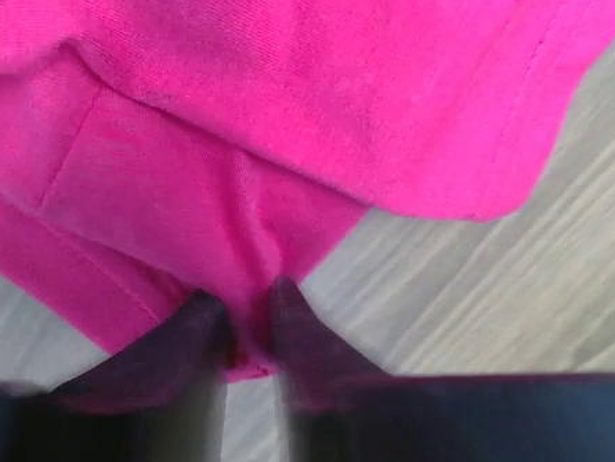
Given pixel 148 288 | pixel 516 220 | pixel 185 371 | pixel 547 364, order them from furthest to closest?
1. pixel 547 364
2. pixel 516 220
3. pixel 148 288
4. pixel 185 371

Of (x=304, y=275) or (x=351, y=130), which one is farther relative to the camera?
(x=304, y=275)

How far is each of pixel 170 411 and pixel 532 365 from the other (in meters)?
0.161

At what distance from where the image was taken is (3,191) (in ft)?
0.389

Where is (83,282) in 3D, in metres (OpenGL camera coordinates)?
(-0.058, -0.013, -0.136)

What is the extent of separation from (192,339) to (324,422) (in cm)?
5.9

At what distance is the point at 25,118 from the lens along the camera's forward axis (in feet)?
0.364

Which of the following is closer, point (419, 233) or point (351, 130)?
point (351, 130)

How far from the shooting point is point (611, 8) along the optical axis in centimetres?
12.7

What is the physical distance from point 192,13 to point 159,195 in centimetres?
4.0

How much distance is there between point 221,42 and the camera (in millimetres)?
108

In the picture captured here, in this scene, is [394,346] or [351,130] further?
[394,346]

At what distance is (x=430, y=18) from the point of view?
0.375 ft

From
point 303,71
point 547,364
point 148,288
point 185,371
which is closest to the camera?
point 185,371

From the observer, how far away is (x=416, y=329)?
174 millimetres

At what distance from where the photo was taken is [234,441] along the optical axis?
0.184 meters

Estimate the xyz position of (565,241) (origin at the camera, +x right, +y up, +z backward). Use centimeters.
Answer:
(7.8, -0.3, -16.7)

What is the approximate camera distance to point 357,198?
133 millimetres

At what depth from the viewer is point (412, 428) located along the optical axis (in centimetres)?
3.3

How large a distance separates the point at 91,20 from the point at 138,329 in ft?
0.262

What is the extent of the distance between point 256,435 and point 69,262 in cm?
9.0

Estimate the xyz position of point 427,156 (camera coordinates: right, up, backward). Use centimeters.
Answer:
(2.8, 1.8, -13.1)

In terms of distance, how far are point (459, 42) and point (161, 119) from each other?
67 mm
